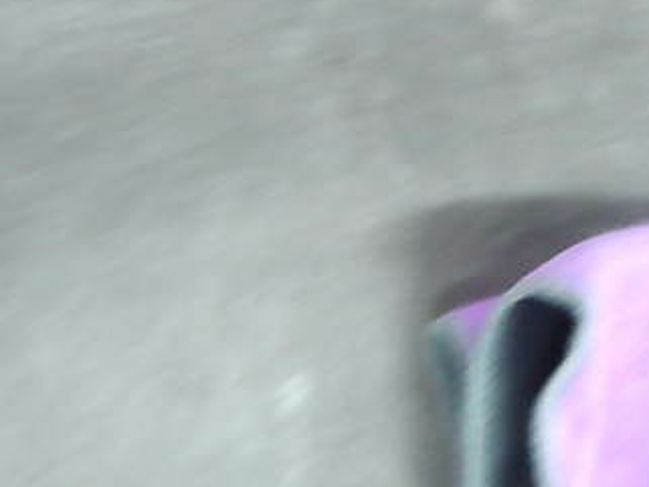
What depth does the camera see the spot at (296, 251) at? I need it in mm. 281
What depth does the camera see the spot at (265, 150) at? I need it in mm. 282
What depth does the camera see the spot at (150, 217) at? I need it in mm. 271
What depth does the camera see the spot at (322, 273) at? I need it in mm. 282
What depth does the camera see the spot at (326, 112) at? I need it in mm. 288
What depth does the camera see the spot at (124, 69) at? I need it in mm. 273
